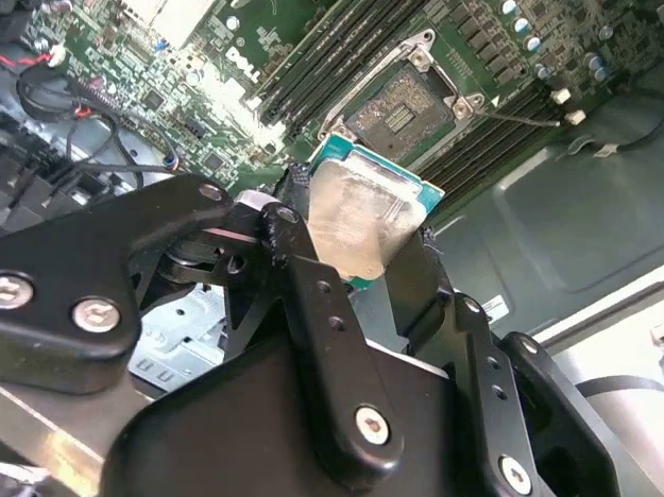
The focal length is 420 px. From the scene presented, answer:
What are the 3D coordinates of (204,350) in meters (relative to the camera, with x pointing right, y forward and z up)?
(-0.098, 0.322, -0.079)

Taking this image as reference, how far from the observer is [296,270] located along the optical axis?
3.49 inches

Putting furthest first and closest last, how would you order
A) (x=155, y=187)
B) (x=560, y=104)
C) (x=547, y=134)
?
(x=547, y=134) → (x=560, y=104) → (x=155, y=187)

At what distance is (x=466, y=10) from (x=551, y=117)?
9.6cm

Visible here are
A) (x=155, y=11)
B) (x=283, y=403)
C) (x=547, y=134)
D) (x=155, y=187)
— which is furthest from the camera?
(x=547, y=134)

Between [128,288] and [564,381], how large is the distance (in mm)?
101

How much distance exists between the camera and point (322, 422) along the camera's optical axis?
62 millimetres

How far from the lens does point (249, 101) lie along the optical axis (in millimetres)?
291

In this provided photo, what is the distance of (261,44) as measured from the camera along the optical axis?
270 mm

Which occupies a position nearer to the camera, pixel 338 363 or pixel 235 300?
pixel 338 363

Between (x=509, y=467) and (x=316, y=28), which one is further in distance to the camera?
(x=316, y=28)

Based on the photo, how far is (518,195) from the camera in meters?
0.30

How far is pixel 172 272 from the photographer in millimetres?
98

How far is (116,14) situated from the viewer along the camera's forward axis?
26.1 cm

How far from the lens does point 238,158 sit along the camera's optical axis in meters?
0.32

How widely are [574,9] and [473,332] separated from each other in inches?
10.02

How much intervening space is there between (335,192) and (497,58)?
19.7 centimetres

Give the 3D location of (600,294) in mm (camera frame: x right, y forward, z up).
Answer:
(133, 208, -23)

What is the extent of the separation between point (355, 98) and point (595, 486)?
0.841ft

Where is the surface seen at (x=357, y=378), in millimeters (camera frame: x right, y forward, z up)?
(4, 69, -21)

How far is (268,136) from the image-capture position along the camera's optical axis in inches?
12.05

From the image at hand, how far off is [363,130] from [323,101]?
0.114 feet

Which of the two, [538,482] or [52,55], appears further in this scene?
[52,55]
